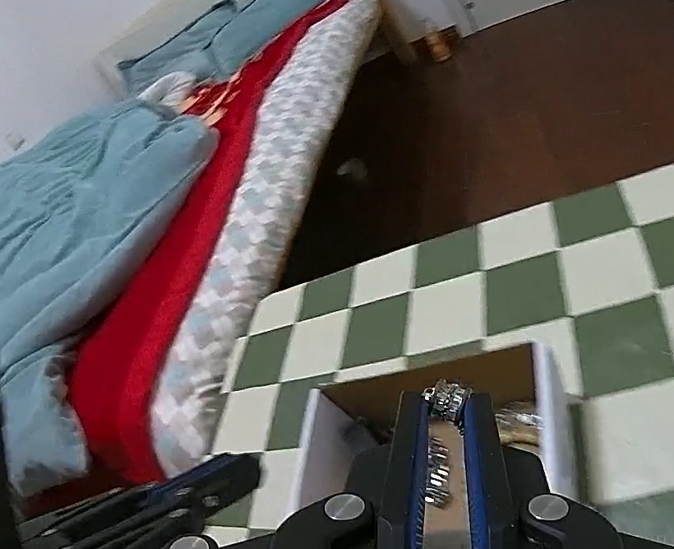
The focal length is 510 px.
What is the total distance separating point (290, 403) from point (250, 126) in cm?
75.4

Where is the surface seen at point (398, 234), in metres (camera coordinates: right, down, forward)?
(0.166, -0.110, 1.376)

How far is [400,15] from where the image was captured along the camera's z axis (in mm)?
2129

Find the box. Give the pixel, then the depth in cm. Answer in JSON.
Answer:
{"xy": [556, 411], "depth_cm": 27.8}

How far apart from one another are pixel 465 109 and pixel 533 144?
1.363 ft

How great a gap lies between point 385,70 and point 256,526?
90.24 inches

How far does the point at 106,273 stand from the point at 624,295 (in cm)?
77.0

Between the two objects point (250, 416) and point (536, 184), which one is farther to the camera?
point (536, 184)

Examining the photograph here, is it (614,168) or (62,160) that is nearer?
(614,168)

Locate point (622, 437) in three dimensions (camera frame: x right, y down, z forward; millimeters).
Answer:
(189, 113, 292)

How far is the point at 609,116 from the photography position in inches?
47.74

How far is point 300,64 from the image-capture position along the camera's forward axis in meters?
1.315

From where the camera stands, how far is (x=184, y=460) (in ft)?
1.859

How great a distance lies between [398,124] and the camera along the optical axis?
72.72 inches

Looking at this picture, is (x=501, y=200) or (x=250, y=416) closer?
(x=250, y=416)

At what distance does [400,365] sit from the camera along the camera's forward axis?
45.5 cm

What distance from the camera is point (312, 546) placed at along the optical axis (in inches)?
2.74

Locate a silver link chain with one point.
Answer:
(449, 396)

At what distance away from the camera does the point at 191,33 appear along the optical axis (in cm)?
219.2
